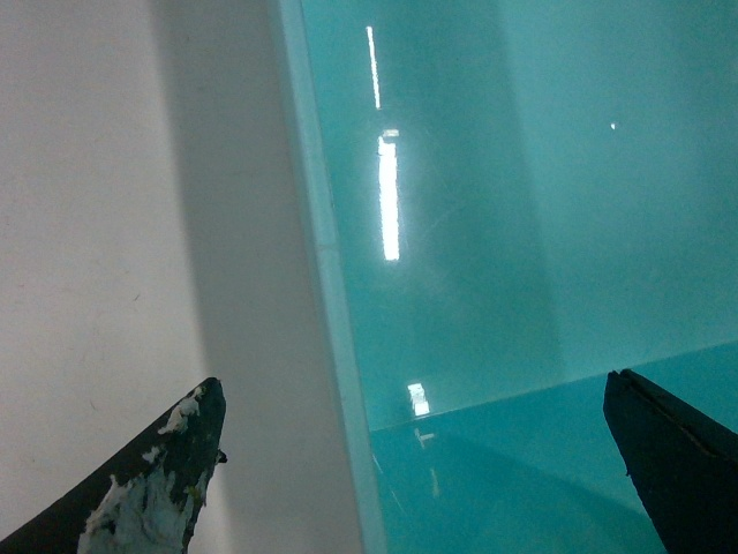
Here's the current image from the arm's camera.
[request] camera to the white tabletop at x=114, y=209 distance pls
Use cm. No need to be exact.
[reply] Roughly 16 centimetres.
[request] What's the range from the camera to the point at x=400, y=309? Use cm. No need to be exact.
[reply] 18 centimetres, roughly.
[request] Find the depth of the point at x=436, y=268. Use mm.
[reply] Approximately 184 millimetres.
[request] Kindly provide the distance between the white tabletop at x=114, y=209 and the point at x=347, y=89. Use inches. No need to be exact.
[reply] Close to 4 inches.
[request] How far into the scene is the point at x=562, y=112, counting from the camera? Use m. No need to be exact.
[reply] 0.20 metres.
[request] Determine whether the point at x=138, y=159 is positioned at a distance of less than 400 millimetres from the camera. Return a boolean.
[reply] True
